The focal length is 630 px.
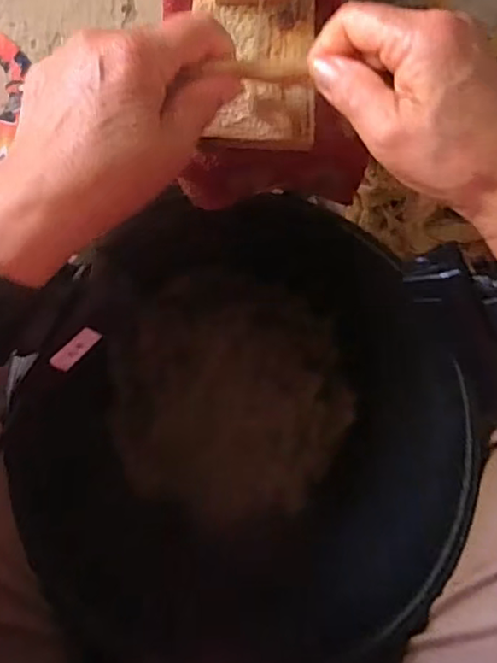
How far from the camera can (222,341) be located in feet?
2.26

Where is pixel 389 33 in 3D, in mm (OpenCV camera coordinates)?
(59, -124, 242)

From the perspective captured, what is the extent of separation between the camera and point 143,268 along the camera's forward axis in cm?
68.6

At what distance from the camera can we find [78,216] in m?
0.25

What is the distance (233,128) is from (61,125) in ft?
0.39

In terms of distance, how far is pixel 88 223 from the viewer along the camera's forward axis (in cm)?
25.3

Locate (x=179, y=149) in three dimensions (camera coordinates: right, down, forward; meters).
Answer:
(-0.030, -0.081, 0.259)

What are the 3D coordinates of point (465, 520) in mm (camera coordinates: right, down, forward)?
(134, 105, 453)

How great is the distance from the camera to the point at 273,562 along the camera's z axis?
2.221 ft

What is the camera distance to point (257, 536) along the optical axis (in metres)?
0.68

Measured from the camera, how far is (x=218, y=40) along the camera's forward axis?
0.26 m

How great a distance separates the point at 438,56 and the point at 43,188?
0.16 m

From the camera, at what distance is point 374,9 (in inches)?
9.74

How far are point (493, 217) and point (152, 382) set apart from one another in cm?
49.5

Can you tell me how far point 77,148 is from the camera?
0.23 m
